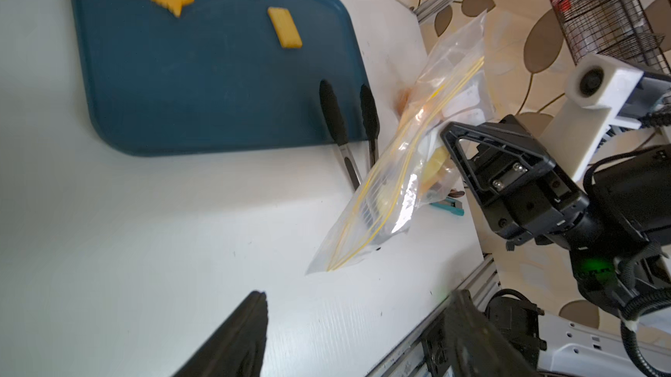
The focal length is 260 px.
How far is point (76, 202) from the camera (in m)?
0.197
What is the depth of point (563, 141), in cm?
21.7
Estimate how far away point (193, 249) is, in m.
0.240
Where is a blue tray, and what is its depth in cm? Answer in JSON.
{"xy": [195, 84], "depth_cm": 27.6}
